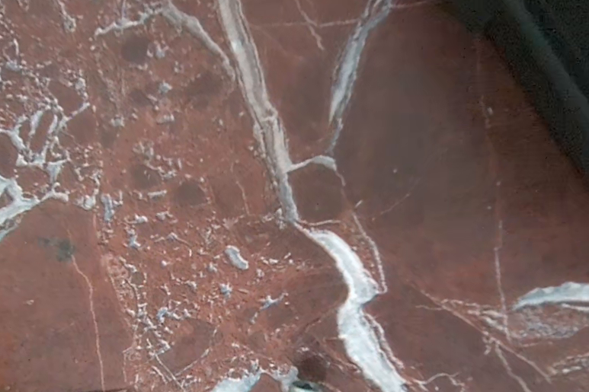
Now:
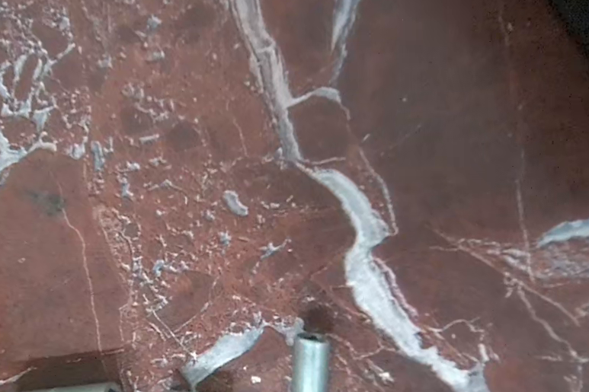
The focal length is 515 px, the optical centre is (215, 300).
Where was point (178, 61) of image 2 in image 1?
[187, 124]
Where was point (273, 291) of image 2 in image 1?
[270, 340]
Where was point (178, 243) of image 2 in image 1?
[182, 292]
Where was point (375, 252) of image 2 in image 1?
[365, 308]
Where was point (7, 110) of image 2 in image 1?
[22, 161]
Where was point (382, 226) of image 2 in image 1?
[372, 284]
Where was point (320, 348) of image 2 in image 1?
out of view
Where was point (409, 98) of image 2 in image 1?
[399, 170]
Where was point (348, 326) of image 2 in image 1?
[339, 375]
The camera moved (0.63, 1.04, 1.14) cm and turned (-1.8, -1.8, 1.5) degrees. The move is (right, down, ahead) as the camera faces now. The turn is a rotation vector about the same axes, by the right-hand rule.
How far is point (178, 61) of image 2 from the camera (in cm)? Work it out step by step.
Match in image 1: (187, 124)
Lens distortion: small, but non-square pixels can throw off triangulation
Depth by eye ≈ 17.4 cm
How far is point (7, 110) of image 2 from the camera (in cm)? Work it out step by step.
Match in image 1: (22, 161)
Lens distortion: small, but non-square pixels can throw off triangulation
Depth by eye ≈ 19.0 cm
